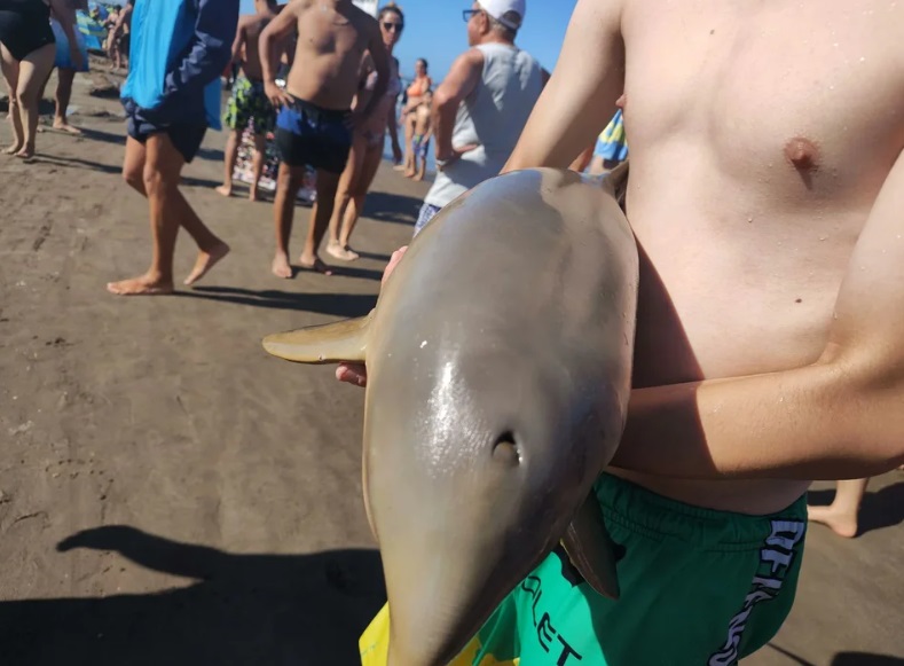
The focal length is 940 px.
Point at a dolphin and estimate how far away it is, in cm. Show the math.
Position in the image: (490, 398)
Edges: (429, 663), (542, 171)
Apparent size = sqrt((542 - 429)**2 + (663 - 171)**2) = 505 px
Real size ~ 40.0 cm
Depth = focal length * real size / apparent size = 940 * 40.0 / 505 = 74.5 cm
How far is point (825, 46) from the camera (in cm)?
82.1
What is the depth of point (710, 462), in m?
0.80
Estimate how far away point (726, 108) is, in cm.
85.4
